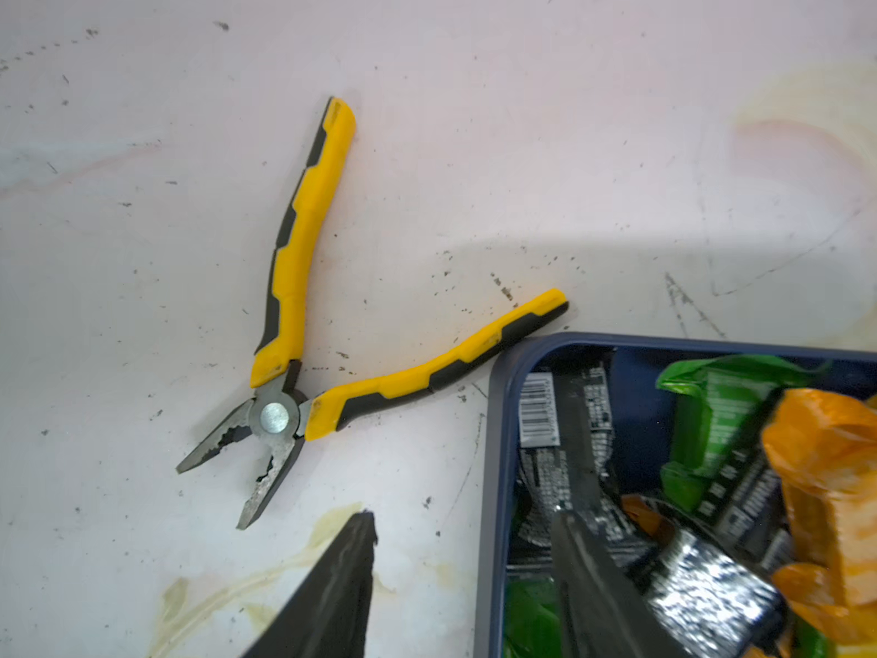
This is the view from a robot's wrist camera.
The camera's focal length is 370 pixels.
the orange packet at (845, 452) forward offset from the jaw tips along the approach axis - 3.7 cm
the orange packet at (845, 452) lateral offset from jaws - Right by 13.8 cm
